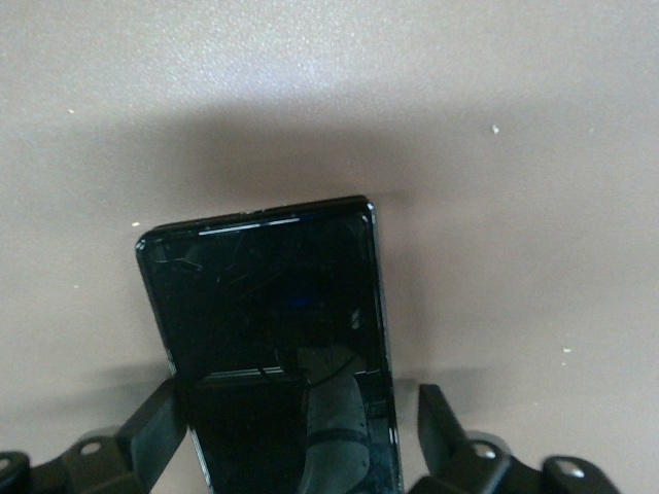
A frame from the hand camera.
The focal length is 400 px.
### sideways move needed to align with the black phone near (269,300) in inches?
0.3 in to the left

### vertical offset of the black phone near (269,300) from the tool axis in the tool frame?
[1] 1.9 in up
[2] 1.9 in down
1

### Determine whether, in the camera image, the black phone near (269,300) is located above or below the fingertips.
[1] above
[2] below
1

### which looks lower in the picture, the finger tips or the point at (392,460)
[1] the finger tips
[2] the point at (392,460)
2

